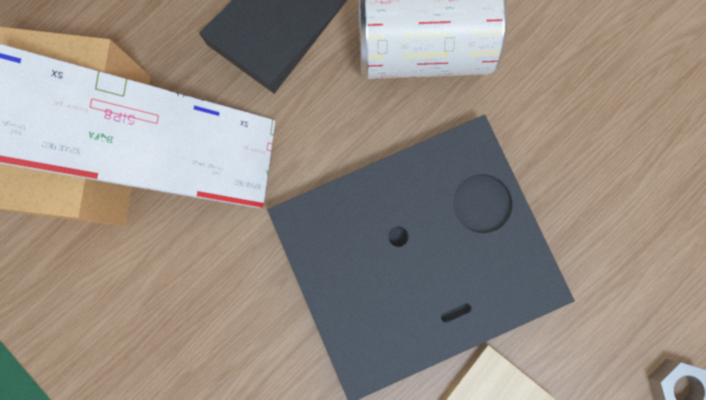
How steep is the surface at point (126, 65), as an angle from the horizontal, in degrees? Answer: 90
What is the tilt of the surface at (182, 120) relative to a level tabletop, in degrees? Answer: 36
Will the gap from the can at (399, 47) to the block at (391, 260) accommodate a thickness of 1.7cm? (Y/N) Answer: Y
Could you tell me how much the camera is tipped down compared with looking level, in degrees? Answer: 83
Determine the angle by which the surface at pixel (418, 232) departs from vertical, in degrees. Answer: 90
